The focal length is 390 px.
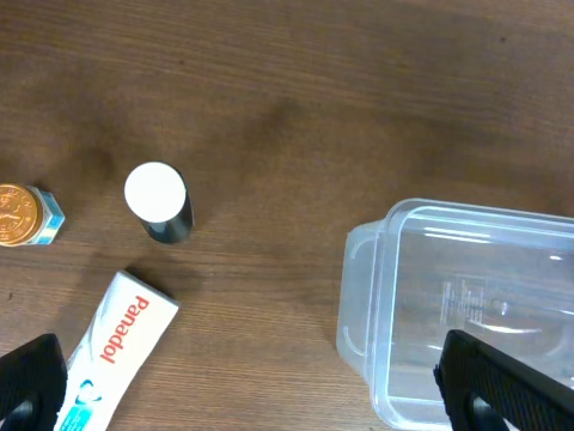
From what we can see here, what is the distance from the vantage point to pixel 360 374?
1.056ft

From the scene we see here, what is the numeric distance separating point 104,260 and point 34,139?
4.25 inches

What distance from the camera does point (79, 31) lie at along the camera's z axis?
0.974 ft

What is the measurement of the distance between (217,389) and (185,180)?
165 millimetres

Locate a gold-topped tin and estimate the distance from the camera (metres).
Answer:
(13, 216), 0.230 metres

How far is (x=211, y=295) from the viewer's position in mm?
301

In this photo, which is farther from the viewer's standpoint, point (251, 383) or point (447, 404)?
point (251, 383)

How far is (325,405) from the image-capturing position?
1.027 feet

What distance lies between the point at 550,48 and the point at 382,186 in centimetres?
22.3

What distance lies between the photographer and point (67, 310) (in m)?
0.28

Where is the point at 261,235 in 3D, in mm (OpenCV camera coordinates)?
(-21, 16, 314)

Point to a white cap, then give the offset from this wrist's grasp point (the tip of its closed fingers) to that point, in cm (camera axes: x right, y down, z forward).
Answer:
[159, 200], offset (-5.7, -4.2, 9.9)

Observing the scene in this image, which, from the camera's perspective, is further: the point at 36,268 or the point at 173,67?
the point at 173,67

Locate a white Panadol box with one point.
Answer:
(117, 347)

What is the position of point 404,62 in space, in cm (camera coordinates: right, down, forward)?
(10.4, -13.6, 35.5)

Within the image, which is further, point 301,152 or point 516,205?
point 516,205

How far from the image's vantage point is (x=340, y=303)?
12.71 inches

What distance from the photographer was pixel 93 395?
0.811 ft

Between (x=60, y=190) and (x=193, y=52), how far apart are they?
154mm

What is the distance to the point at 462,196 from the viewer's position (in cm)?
35.5
